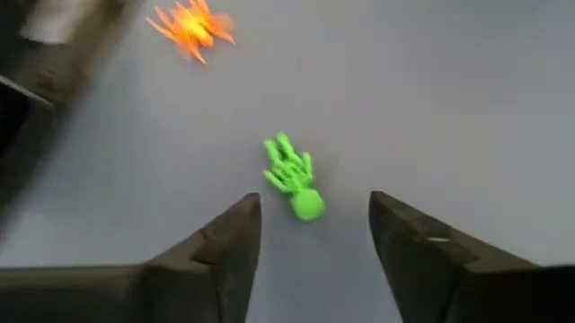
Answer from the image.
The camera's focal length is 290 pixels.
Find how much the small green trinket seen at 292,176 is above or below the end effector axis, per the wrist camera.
0.7cm up
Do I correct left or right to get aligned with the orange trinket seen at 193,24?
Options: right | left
left
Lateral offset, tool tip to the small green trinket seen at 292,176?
0.8cm to the left
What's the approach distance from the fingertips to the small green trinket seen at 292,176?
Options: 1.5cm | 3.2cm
1.5cm
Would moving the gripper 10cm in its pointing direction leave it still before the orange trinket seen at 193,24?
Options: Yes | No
No
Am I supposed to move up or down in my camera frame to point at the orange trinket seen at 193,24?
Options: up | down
up
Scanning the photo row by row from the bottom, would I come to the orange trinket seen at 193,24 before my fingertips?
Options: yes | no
no
